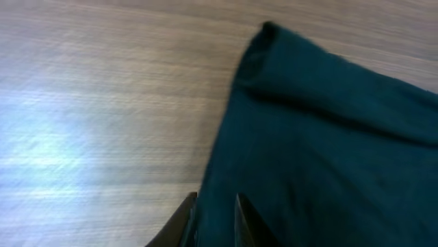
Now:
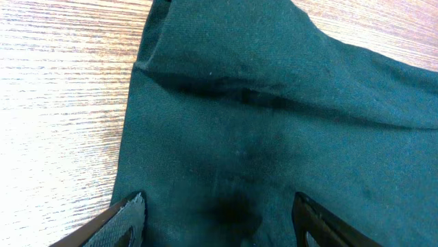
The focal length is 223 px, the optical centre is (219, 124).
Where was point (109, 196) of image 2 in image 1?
[209, 149]
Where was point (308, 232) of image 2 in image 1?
on the gripper
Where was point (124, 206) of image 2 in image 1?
on the gripper
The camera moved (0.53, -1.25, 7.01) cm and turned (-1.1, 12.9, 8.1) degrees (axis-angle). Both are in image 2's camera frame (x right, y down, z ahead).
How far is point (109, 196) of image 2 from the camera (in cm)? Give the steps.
Match in image 1: (209, 149)
Lens distortion: small
Corrected for the turn = (209, 149) rotated by (1.1, -12.9, -8.1) degrees = (161, 150)
Disparity in x = 161 - 109 = 52 px
Pixels from centre = 161 - 219 = -58 px
Depth = (focal length * move right - pixels from centre * move ahead) / disparity = (223 * 0.53 - (-58) * 7.01) / 52 = (118.19 - (-406.58)) / 52 = 524.77 / 52 = 10.1 cm
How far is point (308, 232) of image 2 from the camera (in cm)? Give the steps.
Match in image 1: it moves with the camera, so can't triangulate
Depth ~ 8.0 cm
